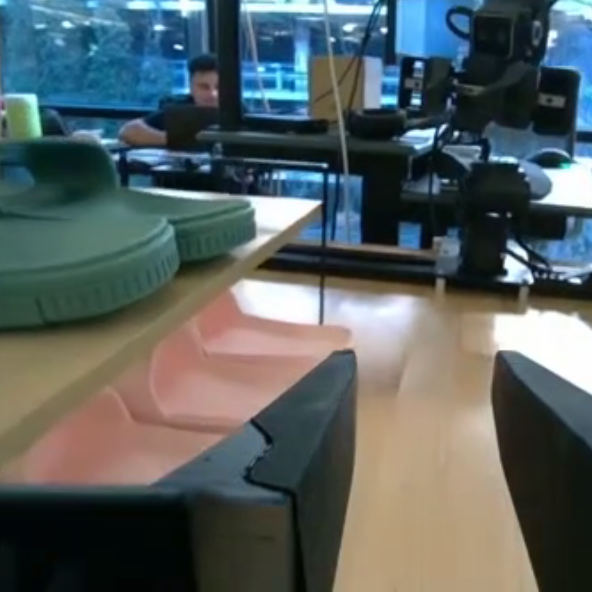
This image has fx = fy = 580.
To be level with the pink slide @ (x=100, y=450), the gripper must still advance 22cm.
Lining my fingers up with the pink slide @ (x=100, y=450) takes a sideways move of 19cm to the left.
